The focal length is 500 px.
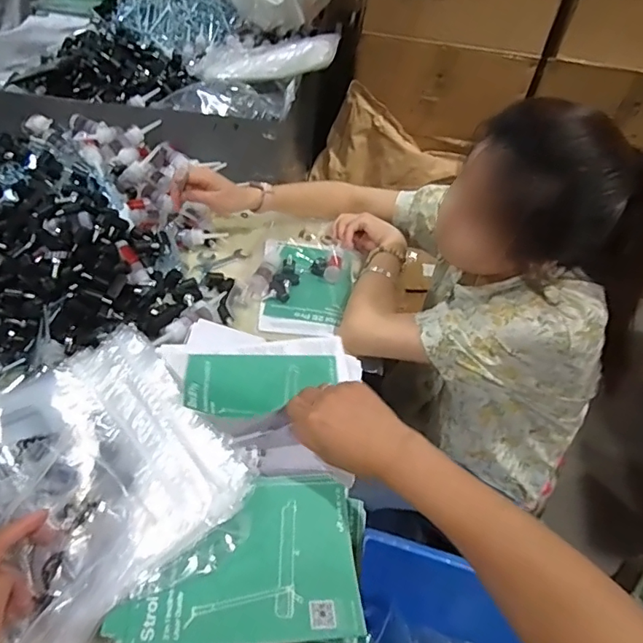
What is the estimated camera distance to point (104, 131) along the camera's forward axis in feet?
2.652

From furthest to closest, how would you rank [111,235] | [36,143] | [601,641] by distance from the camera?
[36,143] > [111,235] > [601,641]

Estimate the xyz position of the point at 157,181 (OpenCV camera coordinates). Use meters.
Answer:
(-0.273, -0.233, 0.811)

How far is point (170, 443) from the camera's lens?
47.1 centimetres

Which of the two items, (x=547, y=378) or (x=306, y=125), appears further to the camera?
(x=306, y=125)

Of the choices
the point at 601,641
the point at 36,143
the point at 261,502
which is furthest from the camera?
the point at 36,143

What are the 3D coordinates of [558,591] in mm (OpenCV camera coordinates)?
(157, 179, 354)

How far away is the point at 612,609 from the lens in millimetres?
332

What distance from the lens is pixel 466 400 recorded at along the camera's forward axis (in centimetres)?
80.7

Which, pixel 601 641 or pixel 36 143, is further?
pixel 36 143

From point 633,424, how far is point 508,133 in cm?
149.7

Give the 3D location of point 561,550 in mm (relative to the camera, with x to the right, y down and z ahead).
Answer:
(164, 156, 364)

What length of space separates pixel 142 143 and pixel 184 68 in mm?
309

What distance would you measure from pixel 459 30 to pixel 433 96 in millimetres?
187

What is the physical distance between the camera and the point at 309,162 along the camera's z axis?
1.681 m

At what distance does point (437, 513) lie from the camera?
416 millimetres

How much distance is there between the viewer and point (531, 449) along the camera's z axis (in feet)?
2.894

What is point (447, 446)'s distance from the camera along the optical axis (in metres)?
0.856

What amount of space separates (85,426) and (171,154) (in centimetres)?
52.4

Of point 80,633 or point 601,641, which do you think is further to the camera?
point 80,633

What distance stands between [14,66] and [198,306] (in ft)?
2.599

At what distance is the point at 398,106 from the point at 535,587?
1.461m

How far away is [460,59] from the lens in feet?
4.592
